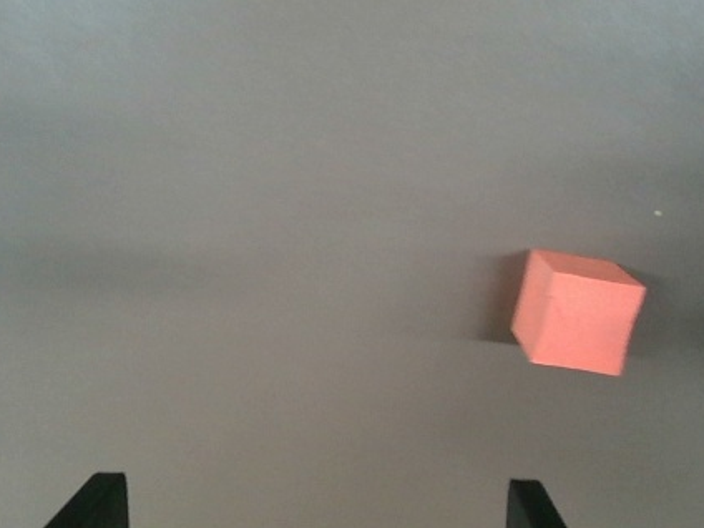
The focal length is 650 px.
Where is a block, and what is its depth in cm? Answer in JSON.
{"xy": [580, 304], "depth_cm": 39.8}
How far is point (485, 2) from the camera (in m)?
0.404
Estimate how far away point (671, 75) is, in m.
0.412
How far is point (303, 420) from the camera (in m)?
0.495
